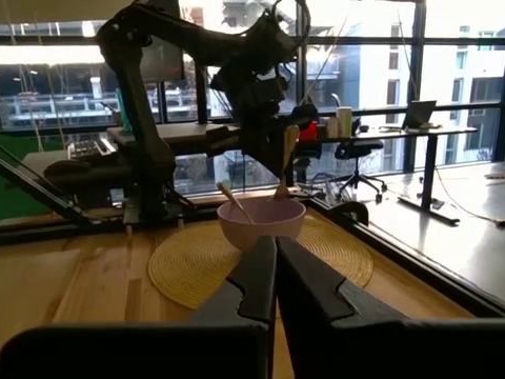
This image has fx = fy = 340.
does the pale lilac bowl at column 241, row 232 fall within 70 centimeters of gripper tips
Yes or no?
Yes
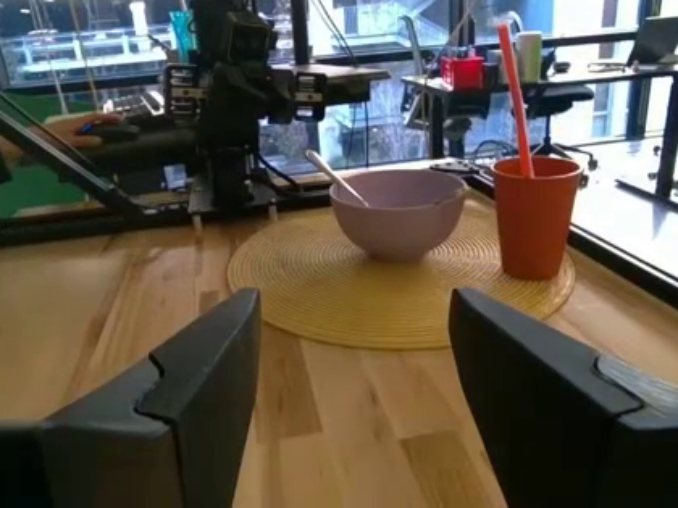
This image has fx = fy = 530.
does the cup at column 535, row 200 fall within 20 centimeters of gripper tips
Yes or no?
No
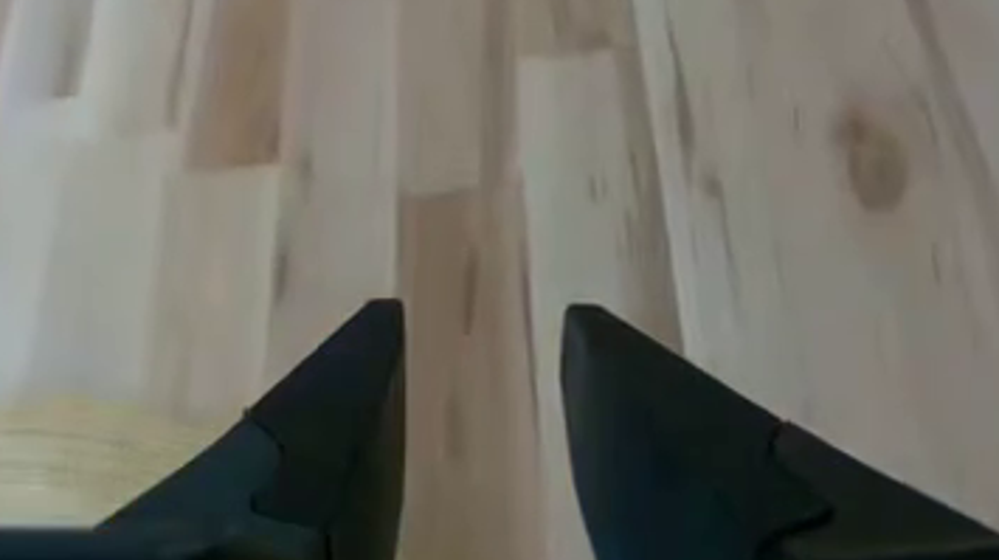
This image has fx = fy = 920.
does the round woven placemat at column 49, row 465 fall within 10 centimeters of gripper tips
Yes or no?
No
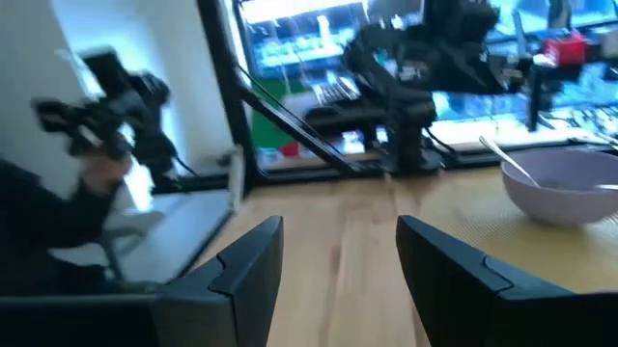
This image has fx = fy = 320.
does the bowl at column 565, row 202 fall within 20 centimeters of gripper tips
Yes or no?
No
